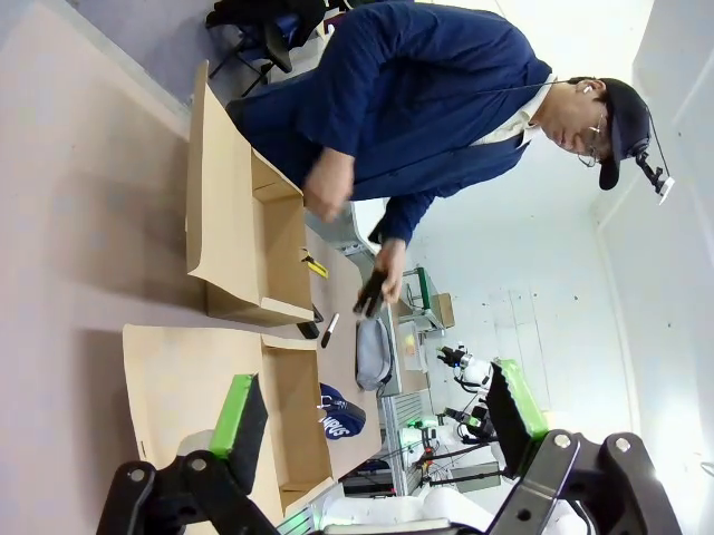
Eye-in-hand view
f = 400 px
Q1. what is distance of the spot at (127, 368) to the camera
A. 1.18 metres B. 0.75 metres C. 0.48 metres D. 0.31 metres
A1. D

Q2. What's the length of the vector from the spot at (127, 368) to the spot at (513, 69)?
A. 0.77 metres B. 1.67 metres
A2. A

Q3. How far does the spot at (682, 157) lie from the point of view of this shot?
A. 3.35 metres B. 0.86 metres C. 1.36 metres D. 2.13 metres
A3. D

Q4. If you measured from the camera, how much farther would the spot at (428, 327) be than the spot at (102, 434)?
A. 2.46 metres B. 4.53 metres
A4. A

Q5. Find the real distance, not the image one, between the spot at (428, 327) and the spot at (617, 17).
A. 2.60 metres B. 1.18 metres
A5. A

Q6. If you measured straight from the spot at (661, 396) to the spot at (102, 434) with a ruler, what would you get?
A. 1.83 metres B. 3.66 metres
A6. B

